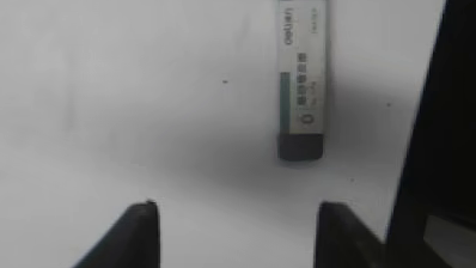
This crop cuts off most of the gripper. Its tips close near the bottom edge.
If the gripper moves 2.6 inches in the direction it points, is it still short of the grey eraser at (303,80), or not? yes
Verify: TCP axis passes within 1.8 inches of the grey eraser at (303,80). yes
